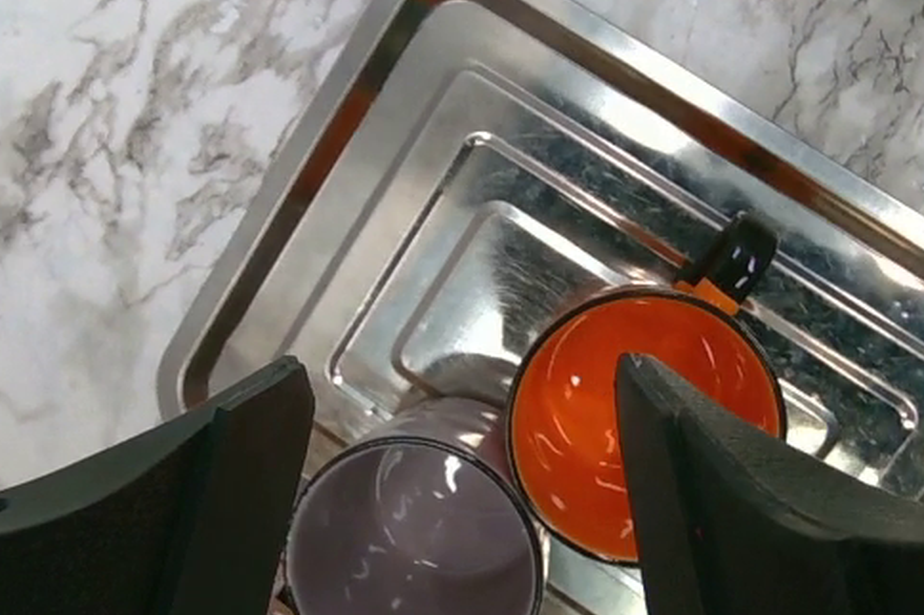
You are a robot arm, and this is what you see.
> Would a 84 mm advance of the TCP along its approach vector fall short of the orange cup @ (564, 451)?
no
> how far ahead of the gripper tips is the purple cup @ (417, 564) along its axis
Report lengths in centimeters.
Still 3.4 cm.
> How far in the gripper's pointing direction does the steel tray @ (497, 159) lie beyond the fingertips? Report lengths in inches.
6.5 in along the approach axis.
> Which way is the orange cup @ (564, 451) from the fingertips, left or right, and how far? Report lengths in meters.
Estimate: 0.030 m to the right.
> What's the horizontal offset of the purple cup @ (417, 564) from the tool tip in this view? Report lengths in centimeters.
Maybe 2.8 cm to the left.
